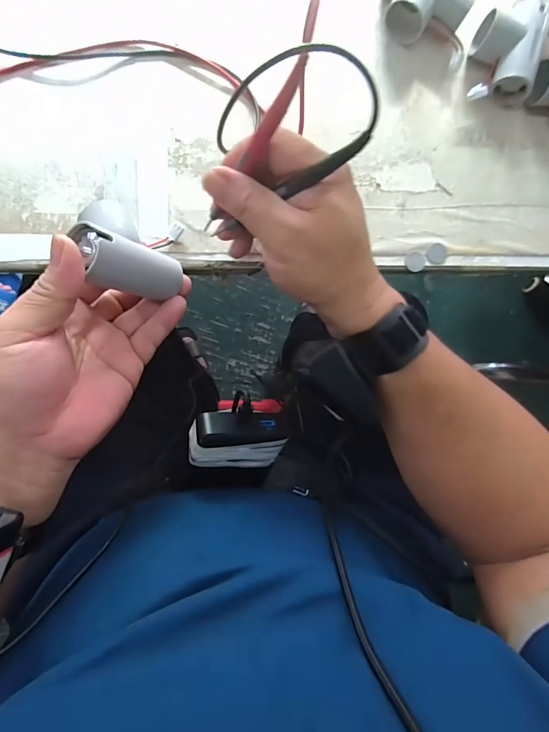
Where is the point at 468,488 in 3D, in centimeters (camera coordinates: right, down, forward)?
(13.0, 8.1, 27.6)

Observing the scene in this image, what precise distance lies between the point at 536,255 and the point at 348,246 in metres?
0.226

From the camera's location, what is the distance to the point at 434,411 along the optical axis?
10.62 inches

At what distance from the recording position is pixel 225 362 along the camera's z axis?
1.067 meters

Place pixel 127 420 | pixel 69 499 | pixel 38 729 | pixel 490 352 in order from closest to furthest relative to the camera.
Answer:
pixel 38 729 → pixel 69 499 → pixel 127 420 → pixel 490 352

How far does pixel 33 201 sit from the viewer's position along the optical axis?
295mm

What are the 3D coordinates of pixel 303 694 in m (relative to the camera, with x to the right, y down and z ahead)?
(0.013, 0.150, 0.190)

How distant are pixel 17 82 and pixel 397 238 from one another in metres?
0.328

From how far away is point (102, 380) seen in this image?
0.254 meters

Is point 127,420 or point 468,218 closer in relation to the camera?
point 468,218

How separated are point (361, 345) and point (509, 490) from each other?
130 mm

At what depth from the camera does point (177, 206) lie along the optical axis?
0.308 metres

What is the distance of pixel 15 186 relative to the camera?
0.292 m

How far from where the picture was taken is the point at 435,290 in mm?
1166

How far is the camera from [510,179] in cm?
35.4

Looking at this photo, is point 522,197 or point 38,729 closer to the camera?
point 38,729

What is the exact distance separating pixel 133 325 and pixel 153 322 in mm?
17

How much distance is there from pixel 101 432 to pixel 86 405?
0.067 feet

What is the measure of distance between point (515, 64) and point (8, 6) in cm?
43.8

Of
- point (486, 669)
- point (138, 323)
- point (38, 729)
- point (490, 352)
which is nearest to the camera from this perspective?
point (38, 729)

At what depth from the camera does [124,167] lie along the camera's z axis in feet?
0.989

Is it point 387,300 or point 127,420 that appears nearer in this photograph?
point 387,300

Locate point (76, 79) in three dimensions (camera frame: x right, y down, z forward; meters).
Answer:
(-0.158, -0.229, 0.302)
